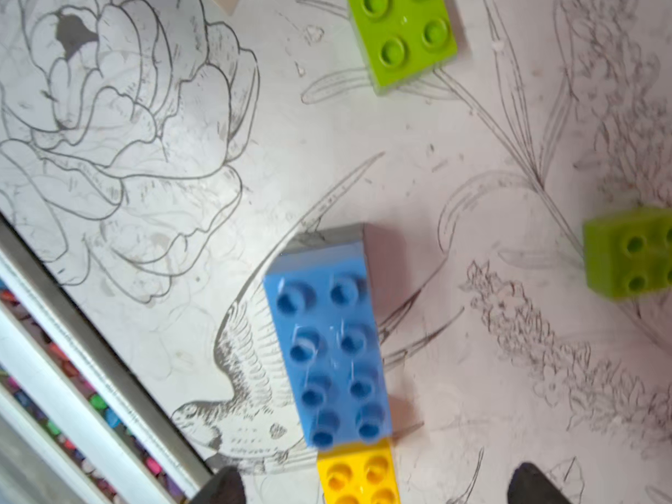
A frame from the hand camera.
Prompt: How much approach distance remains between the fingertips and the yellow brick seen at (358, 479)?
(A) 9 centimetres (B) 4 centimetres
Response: (B) 4 centimetres

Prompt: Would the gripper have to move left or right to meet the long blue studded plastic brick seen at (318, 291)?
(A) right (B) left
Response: (B) left

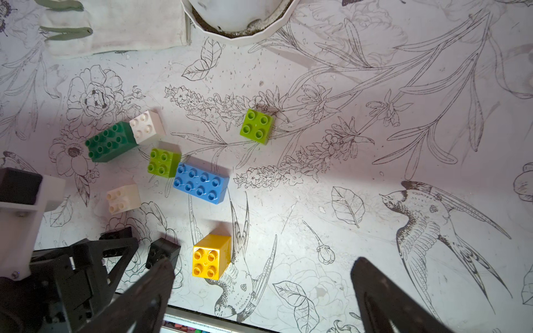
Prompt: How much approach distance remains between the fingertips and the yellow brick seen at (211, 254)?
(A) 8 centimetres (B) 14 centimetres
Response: (A) 8 centimetres

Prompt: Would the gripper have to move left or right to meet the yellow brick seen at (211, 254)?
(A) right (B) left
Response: (B) left

